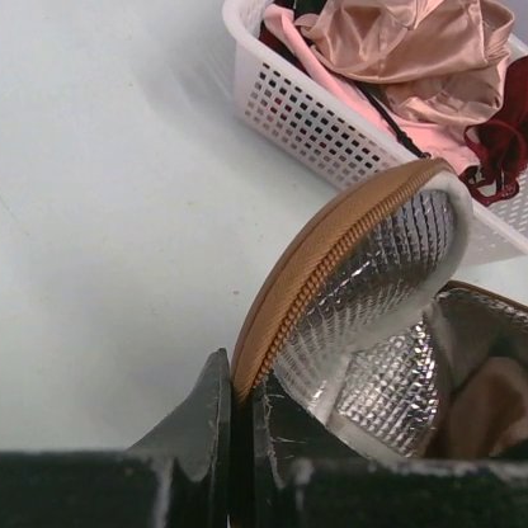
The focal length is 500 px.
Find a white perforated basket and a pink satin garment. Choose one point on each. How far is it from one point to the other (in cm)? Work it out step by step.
White perforated basket: at (319, 130), depth ≈ 42.5 cm
Pink satin garment: at (438, 53), depth ≈ 42.2 cm
Gap in the image plane ≈ 12.1 cm
Depth gap = 42.5 − 42.2 = 0.3 cm
Distance = √(gap in the image plane² + depth gap²) = √(12.1² + 0.3²) = 12.1 cm
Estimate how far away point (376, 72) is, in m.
0.433
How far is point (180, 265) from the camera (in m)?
0.396
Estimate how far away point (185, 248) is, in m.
0.404
